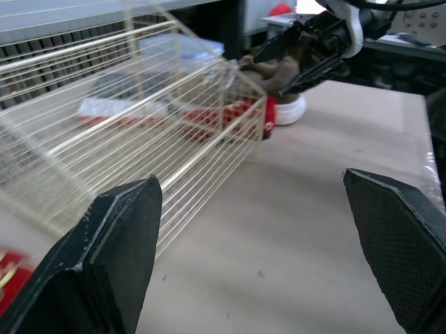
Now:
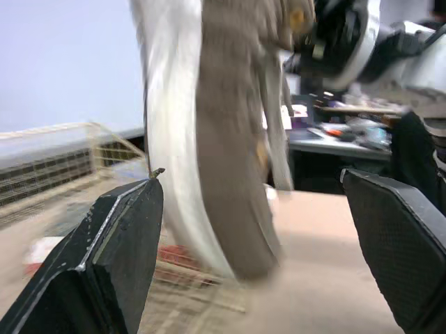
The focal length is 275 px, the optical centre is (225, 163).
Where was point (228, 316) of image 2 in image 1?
[237, 164]
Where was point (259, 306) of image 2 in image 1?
[263, 160]
